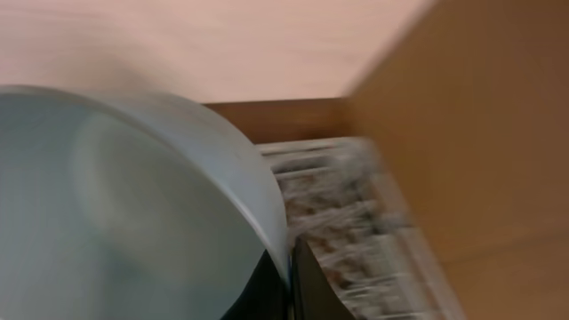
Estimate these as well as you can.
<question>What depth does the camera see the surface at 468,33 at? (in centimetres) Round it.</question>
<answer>Approx. 46 centimetres</answer>
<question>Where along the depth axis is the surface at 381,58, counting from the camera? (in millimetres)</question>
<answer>Approx. 592 millimetres</answer>
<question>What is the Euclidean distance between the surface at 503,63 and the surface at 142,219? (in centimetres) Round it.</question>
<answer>Approx. 52 centimetres</answer>
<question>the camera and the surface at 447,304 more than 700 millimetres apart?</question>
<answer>No</answer>
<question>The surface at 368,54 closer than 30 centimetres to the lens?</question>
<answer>No</answer>
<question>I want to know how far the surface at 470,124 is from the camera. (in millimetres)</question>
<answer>Approx. 476 millimetres</answer>
